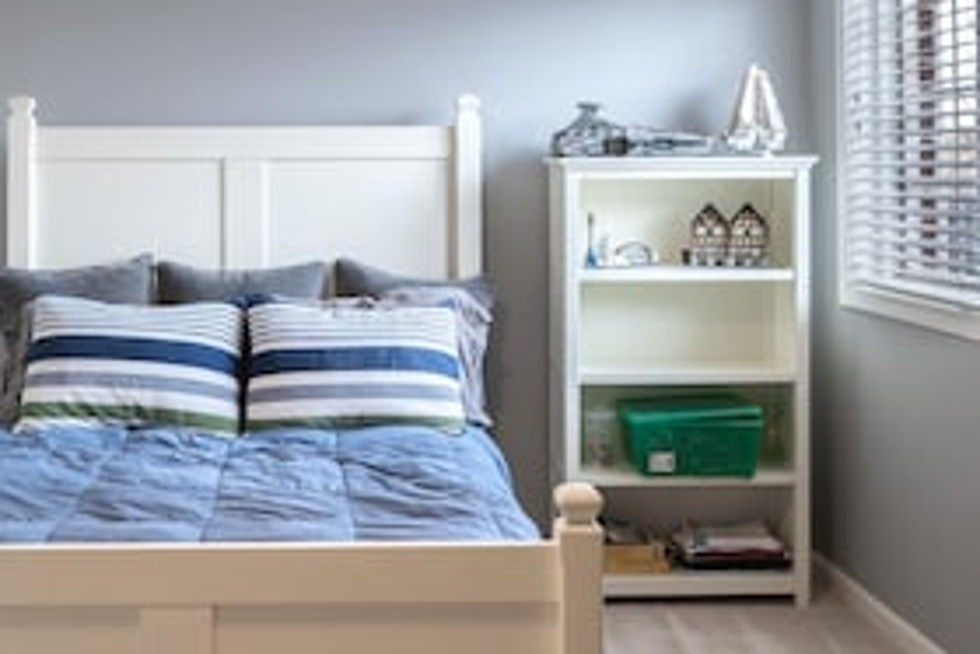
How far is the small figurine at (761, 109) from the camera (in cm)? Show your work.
Endpoints: (757, 63), (757, 154)
Actual size ≈ 26.4 cm
Size in pixels = 154 - 63 = 91 px
Focal length ≈ 1550 px
Depth = focal length * actual size / size in pixels = 1550 * 26.4 / 91 = 449.7 cm
